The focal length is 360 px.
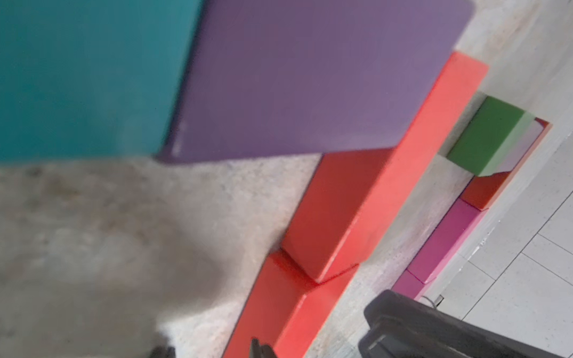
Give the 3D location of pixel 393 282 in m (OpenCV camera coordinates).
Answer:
(0.071, 0.067, 0.277)

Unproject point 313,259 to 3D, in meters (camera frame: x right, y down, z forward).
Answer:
(0.006, 0.019, 0.097)

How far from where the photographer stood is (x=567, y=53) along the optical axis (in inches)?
9.59

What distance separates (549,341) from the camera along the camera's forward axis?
0.661 meters

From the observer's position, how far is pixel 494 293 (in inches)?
27.03

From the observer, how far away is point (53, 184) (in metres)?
0.042

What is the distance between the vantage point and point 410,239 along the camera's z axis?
233mm

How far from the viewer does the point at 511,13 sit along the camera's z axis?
5.26 inches

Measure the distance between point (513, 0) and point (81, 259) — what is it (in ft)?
0.470

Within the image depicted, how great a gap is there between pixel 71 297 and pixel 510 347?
15.8 centimetres

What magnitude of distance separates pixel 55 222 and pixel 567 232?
741mm

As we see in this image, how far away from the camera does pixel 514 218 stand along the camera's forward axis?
0.661 metres

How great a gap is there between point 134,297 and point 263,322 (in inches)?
1.88

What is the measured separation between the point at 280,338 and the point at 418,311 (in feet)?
0.245

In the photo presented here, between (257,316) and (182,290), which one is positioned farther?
(257,316)

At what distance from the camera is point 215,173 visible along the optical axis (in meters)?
0.066

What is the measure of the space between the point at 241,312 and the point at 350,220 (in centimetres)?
4.7

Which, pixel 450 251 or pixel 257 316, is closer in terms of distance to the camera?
pixel 257 316

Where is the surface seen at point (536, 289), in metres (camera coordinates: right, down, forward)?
(0.376, 0.157, 0.661)

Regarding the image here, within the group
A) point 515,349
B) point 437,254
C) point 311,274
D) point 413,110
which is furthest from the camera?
point 437,254

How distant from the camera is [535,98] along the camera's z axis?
9.93 inches

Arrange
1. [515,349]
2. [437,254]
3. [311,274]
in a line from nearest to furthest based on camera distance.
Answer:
1. [311,274]
2. [515,349]
3. [437,254]

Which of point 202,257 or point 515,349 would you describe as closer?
point 202,257
